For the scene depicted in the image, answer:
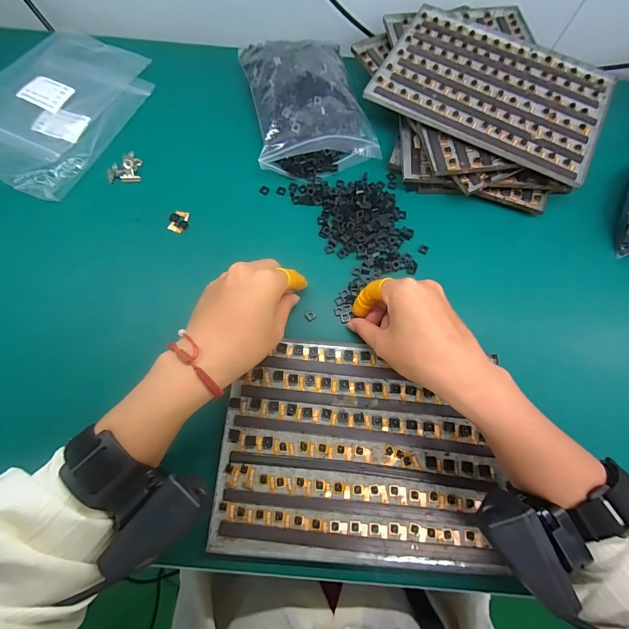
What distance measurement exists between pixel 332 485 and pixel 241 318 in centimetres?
16.5

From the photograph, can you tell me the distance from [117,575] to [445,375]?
0.825 ft

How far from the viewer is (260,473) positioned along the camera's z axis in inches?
11.39

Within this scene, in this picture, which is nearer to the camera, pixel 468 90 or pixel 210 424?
pixel 210 424

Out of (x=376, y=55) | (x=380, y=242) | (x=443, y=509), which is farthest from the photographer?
(x=376, y=55)

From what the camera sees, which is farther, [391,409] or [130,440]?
[391,409]

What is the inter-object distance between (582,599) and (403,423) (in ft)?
0.499

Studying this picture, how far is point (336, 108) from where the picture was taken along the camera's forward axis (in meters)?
0.396

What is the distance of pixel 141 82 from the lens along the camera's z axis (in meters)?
0.427

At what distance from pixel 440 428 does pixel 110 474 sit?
0.854 feet

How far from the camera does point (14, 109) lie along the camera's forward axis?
0.408 metres

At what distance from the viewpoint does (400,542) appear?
27.7 centimetres

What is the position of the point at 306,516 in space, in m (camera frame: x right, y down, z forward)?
(-0.006, 0.168, 0.279)

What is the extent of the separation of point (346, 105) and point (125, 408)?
38.9 centimetres

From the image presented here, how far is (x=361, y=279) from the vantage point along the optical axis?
350 mm

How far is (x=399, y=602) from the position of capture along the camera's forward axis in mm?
305

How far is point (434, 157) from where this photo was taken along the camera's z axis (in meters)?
0.362

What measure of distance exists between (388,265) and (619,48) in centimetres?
78.1

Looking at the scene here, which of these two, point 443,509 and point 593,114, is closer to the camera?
point 443,509

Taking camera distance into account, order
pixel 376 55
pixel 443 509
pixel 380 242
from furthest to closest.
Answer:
pixel 376 55 > pixel 380 242 > pixel 443 509

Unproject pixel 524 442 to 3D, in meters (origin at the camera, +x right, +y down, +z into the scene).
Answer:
(0.139, 0.085, 0.222)

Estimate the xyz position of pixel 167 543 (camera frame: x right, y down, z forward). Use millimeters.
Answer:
(-97, 152, 222)

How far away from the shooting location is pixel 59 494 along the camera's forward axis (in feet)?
0.669
